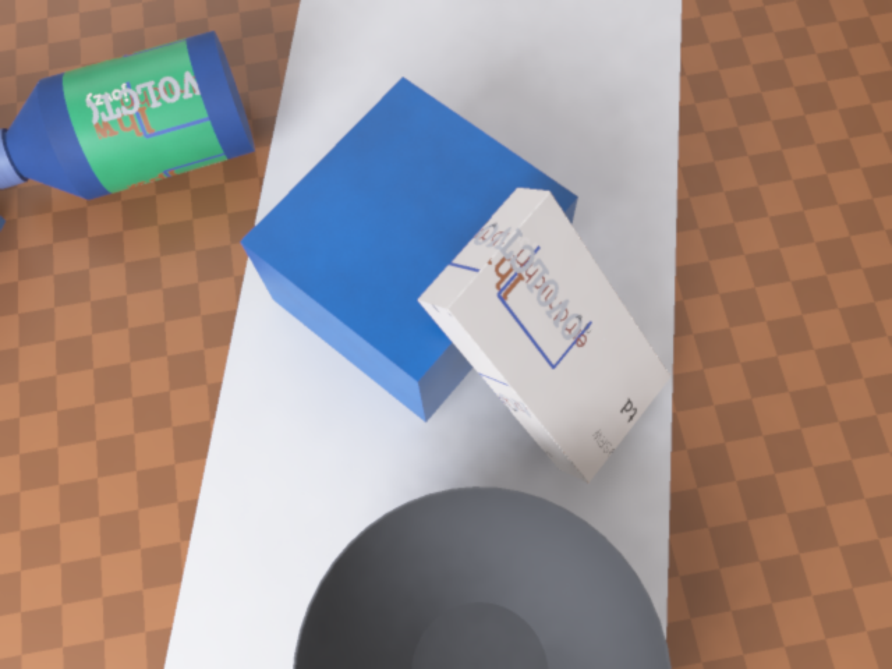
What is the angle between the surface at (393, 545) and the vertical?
31 degrees
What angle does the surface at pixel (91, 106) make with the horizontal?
16 degrees
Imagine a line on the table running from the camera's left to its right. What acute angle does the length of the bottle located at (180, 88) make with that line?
18 degrees
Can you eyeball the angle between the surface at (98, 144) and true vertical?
42 degrees
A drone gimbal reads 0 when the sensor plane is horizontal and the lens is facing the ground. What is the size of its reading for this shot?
20 degrees
